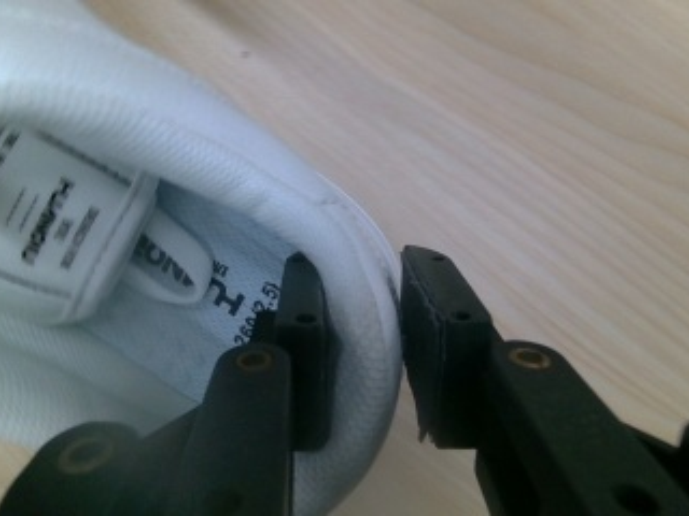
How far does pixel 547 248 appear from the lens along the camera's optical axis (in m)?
0.202

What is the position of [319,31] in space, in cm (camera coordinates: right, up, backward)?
(-1.1, 9.7, -20.0)

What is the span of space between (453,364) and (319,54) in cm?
16.3

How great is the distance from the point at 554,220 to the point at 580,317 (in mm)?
43

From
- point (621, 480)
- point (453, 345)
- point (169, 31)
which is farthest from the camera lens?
point (169, 31)

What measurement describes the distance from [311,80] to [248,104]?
0.029 meters

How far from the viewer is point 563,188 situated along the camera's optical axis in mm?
202

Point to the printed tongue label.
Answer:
[18, 220]

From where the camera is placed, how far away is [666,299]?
20.3 centimetres

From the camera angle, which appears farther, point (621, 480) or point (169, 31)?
point (169, 31)

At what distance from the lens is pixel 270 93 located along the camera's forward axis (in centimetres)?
19.9

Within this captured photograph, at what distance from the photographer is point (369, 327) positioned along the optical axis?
91 mm

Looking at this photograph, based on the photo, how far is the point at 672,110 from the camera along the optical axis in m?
0.202

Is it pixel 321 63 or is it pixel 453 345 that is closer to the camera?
pixel 453 345

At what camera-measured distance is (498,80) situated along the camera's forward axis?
201 mm

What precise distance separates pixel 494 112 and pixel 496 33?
0.034m

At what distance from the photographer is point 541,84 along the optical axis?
0.661 feet

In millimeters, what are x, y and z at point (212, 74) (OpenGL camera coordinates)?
(-57, 80, -199)
